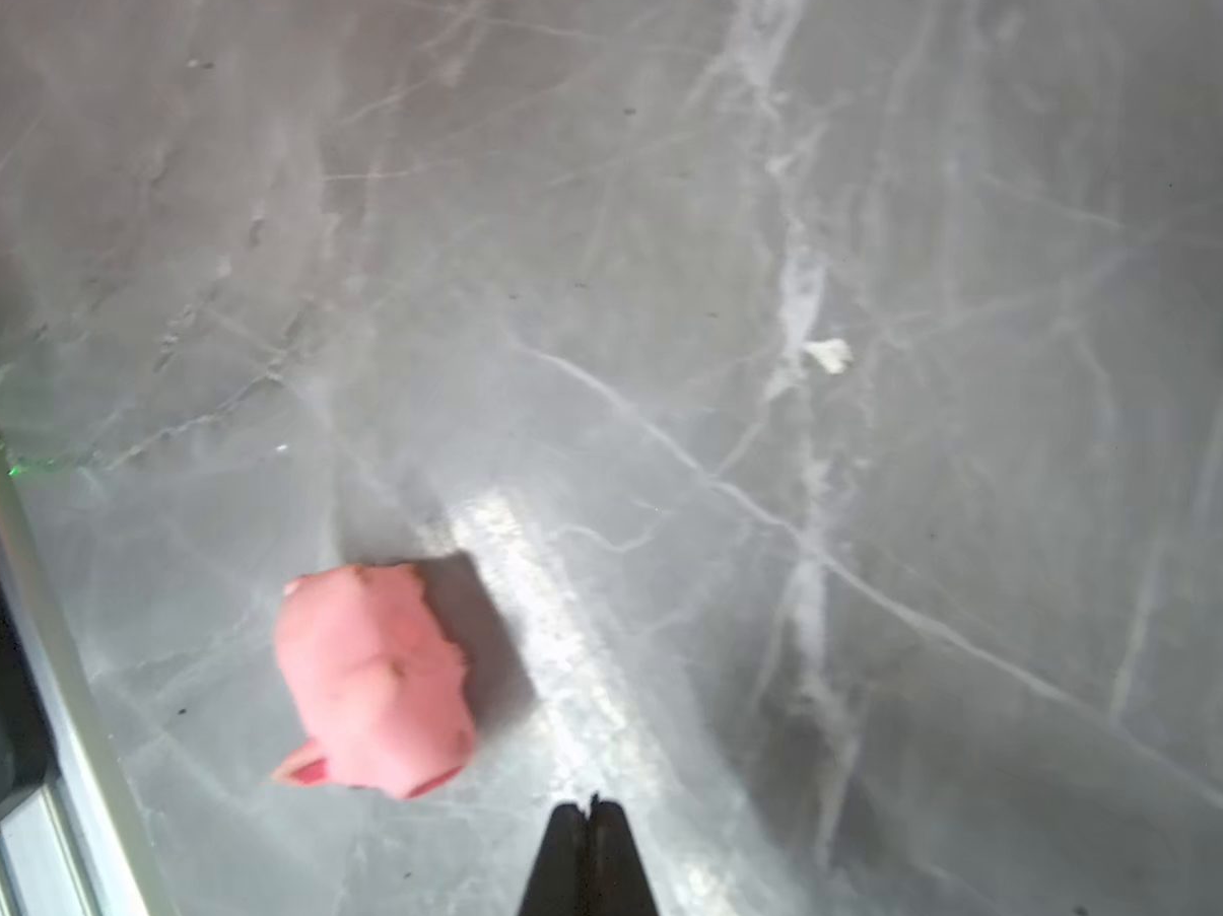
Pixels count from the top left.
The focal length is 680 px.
Camera-to-small pink plastic pig figurine at (372, 671) range? [cm] Roughly is fine. Number only.
=> 12
Estimate the small pink plastic pig figurine at (372, 671)'s real width, not how big it looks in the image. [cm] Roughly is fine. Number only.
=> 3
